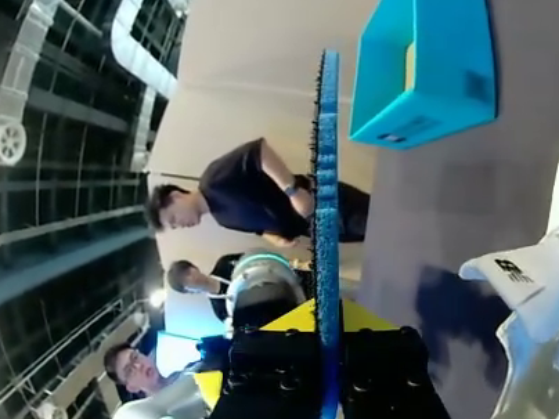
**Question:** Let me know the depth of the spot at pixel (x=238, y=322). [cm]
**Answer:** Approximately 25.7 cm.

**Question:** Let me know the depth of the spot at pixel (x=327, y=35). [cm]
**Answer:** Approximately 162.7 cm.

**Question:** Let me know the depth of the spot at pixel (x=496, y=151). [cm]
**Answer:** Approximately 31.4 cm.

**Question:** Let me know the depth of the spot at pixel (x=482, y=116). [cm]
**Answer:** Approximately 32.4 cm.

**Question:** Let me know the depth of the spot at pixel (x=462, y=248). [cm]
**Answer:** Approximately 38.3 cm.

**Question:** Let me know the depth of the spot at pixel (x=527, y=60). [cm]
**Answer:** Approximately 23.2 cm.

